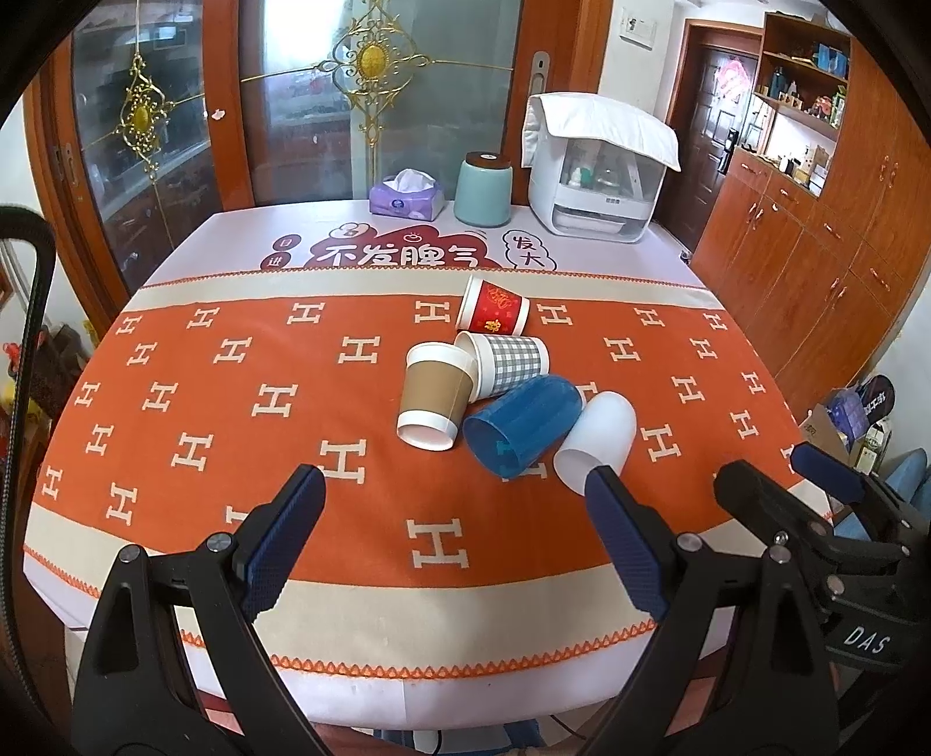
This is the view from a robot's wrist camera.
- Would you advise leaving a smaller empty area for the white appliance at (596, 156) than for the brown paper cup at (441, 376) on a desk?
[a] no [b] yes
- [a]
- For which would a laser rangefinder at the camera measure a longer light flight time: the white cup at (603, 434) or the white appliance at (596, 156)?
[a] the white cup [b] the white appliance
- [b]
- Suppose a radar at the camera lens pinged once. Would the echo off the white cup at (603, 434) arrive before the echo off the white appliance at (596, 156)?
[a] yes [b] no
- [a]
